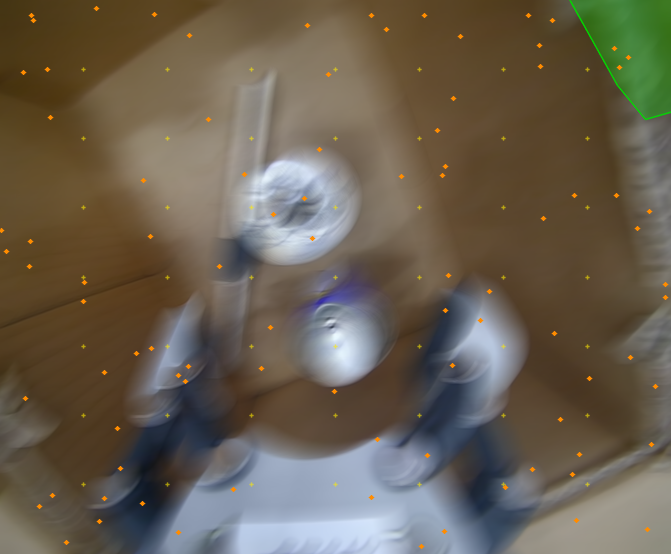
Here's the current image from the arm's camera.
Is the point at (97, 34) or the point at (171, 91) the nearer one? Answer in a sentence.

The point at (97, 34) is in front.

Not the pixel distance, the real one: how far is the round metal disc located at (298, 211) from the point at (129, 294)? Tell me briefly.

5.3 inches or so.

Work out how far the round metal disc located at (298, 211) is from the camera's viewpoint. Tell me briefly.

Depth: 6.2 inches.

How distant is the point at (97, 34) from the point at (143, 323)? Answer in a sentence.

I'd say 7.6 inches.

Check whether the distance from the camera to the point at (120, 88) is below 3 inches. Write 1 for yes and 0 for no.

0

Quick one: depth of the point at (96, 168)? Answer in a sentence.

That's 7.3 inches.

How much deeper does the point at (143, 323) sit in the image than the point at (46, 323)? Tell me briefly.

About 2.4 inches.

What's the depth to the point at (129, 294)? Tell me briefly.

Looks like 7.1 inches.

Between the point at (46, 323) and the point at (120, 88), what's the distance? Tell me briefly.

Looks like 6.9 inches.

